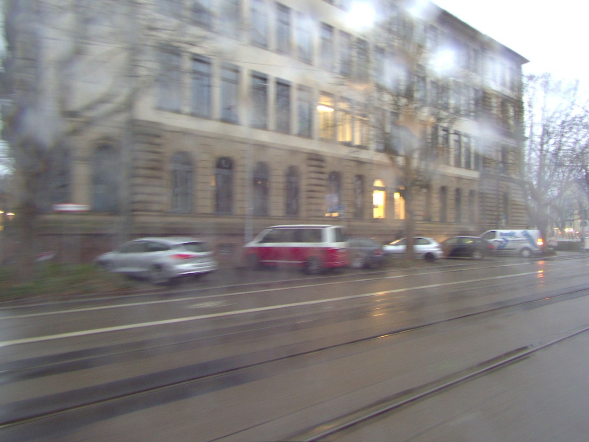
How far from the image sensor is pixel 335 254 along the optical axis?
14.8 meters

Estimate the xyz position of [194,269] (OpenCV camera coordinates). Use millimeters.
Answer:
(-3236, 1506, 11653)

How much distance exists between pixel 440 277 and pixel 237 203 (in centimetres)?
1130

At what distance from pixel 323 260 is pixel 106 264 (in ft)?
26.2

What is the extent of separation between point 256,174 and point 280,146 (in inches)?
86.4

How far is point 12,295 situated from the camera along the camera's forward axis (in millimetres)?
8757

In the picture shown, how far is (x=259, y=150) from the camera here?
66.8 ft

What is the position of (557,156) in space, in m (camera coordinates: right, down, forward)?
(20.74, -4.90, 28.75)

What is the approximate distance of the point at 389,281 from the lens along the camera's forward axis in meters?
10.9

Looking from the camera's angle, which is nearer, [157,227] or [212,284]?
[212,284]

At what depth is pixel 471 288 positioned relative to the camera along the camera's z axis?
9.54 meters

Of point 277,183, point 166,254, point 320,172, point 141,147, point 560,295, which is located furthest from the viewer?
point 320,172

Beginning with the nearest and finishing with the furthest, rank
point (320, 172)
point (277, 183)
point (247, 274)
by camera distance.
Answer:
point (247, 274) → point (277, 183) → point (320, 172)

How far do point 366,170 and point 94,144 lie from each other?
16783 millimetres

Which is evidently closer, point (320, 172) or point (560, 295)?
point (560, 295)

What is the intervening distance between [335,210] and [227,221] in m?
6.13

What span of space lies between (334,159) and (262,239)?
31.7ft

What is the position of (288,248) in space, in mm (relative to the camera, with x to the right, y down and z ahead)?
(-272, 1099, 15324)

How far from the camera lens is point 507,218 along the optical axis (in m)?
36.9

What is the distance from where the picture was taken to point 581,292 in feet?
28.7

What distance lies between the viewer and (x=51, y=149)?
394 inches

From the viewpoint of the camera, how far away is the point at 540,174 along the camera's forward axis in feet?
93.5

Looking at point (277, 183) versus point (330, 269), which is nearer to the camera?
point (330, 269)
